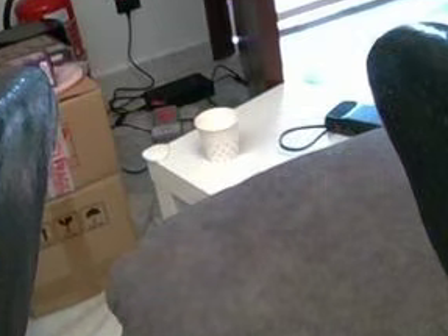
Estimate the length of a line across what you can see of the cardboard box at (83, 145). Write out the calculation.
Real span ≈ 19.2 cm
Opposite edges: (83, 80), (83, 186)
Span in the image = 186 - 80 = 106 px
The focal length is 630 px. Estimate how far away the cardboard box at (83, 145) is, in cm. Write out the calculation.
Distance from the camera = focal length × real span / span in the image = 630 × 19.2 / 106 = 114.1 cm
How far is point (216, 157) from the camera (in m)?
0.94
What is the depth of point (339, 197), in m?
0.45
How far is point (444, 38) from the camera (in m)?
0.09
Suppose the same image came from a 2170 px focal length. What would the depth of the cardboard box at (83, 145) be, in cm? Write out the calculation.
Distance from the camera = focal length × real span / span in the image = 2170 × 19.2 / 106 = 393.1 cm
